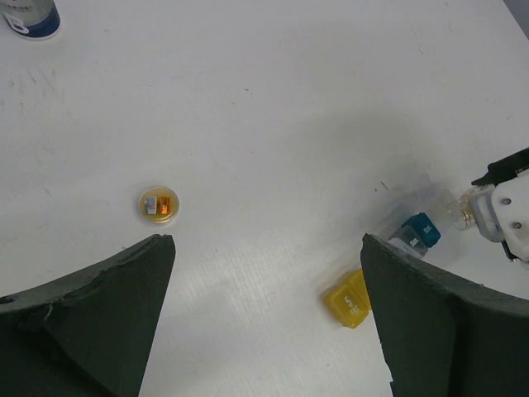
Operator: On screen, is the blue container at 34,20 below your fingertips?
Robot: no
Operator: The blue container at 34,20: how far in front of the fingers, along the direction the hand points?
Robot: 26.6 centimeters
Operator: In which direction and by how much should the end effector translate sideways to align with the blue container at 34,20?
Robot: 23.8 centimeters left
